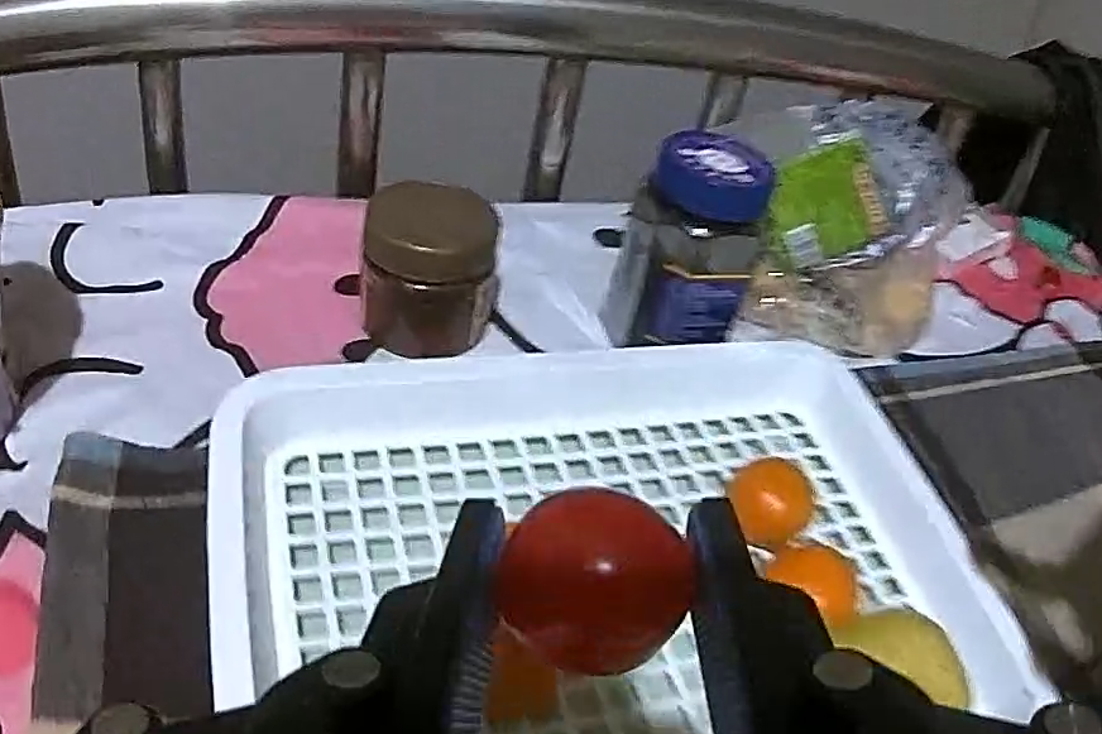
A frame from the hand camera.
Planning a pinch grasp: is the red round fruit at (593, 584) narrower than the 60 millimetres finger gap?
yep
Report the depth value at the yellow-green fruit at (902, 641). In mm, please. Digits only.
230
